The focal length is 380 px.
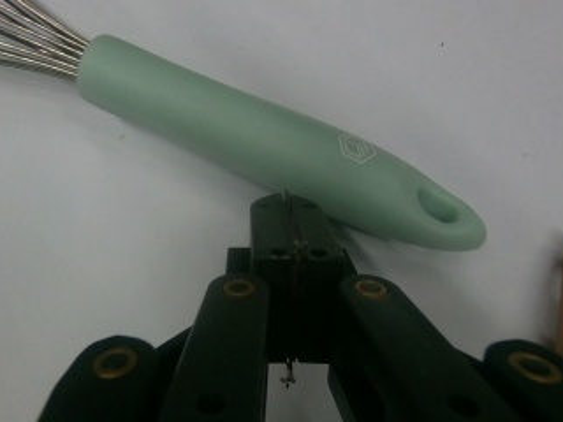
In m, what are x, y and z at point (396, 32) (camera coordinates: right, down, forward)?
(0.042, -0.066, 0.146)

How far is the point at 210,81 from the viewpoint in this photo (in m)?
0.110

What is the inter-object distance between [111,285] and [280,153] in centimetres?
6.5

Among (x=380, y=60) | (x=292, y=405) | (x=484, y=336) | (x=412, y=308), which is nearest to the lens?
(x=412, y=308)

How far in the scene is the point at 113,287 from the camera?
0.372 feet

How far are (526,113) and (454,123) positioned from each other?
2.6 cm

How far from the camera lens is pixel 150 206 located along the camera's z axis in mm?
121

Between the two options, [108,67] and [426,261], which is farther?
[426,261]

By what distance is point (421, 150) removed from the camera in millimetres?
135

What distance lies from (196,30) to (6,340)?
122 millimetres

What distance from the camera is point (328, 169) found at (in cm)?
10.7

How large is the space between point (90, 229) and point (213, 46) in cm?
7.8

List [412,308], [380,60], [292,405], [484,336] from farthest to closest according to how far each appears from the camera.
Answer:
[380,60]
[484,336]
[292,405]
[412,308]

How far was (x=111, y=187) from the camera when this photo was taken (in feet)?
0.398

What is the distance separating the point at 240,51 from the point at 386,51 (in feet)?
0.175

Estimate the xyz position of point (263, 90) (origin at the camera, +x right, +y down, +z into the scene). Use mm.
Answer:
(-7, -43, 135)

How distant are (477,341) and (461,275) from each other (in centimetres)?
2.0

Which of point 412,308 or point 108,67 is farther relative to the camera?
point 108,67

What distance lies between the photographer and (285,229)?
3.35 inches

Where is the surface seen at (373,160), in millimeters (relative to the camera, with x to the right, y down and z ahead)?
(25, -14, 108)

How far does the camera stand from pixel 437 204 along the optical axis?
0.373 ft

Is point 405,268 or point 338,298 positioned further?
point 405,268

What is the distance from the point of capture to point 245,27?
5.56 inches
